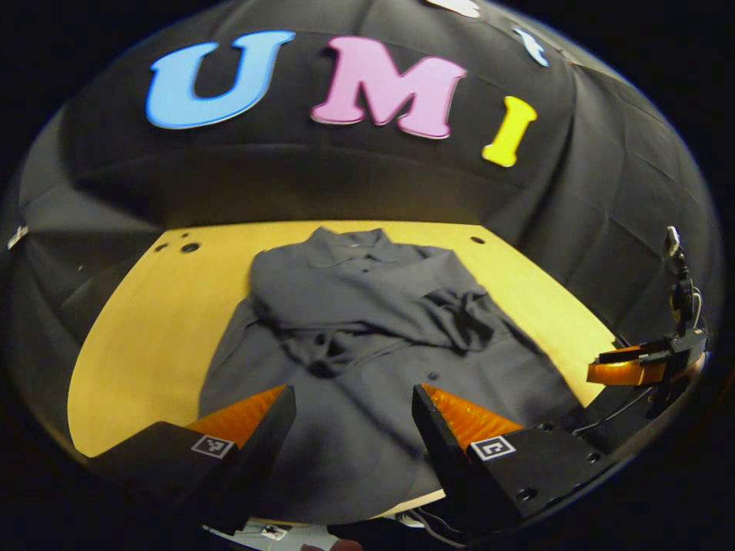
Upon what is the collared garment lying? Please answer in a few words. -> On a wooden table.
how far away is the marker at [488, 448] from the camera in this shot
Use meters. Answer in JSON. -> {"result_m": 0.058}
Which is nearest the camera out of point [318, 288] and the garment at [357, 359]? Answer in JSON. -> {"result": "garment at [357, 359]"}
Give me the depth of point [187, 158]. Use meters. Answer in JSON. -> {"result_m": 0.394}
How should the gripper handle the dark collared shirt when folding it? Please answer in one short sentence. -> The gripper should pinch the fabric gently at an edge and move it slowly to avoid creasing or pulling it.
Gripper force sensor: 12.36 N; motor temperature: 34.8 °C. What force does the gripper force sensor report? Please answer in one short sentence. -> The gripper force sensor reports 12.36 N.
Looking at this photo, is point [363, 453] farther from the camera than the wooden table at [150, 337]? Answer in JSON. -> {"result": false}
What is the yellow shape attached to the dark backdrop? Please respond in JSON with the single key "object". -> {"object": "letter I"}
